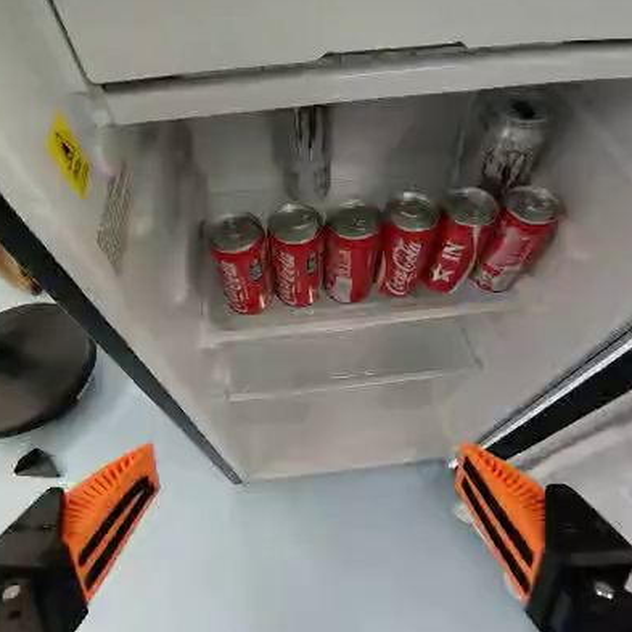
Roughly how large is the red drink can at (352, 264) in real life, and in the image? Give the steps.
Actual size ≈ 10.5 cm
Edge pixels: (352, 201), (352, 301)
Apparent size = 301 - 201 = 100 px
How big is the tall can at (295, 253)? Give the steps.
Actual size ≈ 10.7 cm
Edge pixels: (295, 203), (295, 306)
Apparent size = 306 - 203 = 103 px
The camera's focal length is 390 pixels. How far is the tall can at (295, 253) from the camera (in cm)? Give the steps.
Distance from the camera = focal length * actual size / apparent size = 390 * 10.7 / 103 = 40.5 cm
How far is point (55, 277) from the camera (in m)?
0.216
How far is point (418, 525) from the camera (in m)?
0.691
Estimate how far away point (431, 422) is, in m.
0.778
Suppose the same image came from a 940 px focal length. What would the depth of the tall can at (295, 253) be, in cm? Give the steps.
Distance from the camera = focal length * actual size / apparent size = 940 * 10.7 / 103 = 97.7 cm
